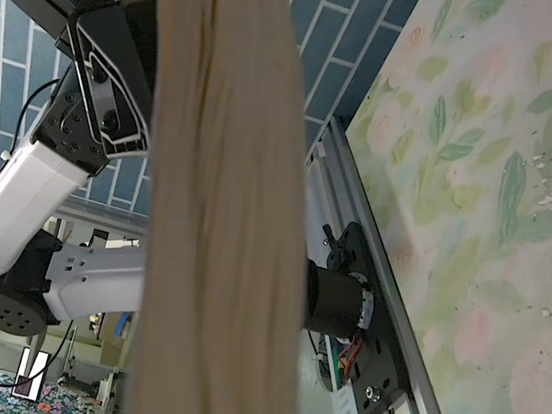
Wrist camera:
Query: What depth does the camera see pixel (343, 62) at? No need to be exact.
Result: 70 cm
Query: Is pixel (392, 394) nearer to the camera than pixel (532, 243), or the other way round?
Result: pixel (532, 243)
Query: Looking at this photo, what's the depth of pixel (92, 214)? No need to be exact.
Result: 80 cm
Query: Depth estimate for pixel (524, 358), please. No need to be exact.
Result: 35 cm
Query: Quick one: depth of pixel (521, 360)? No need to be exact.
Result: 36 cm
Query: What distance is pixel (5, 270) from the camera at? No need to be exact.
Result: 40 cm
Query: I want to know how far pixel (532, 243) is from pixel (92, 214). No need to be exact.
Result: 65 cm
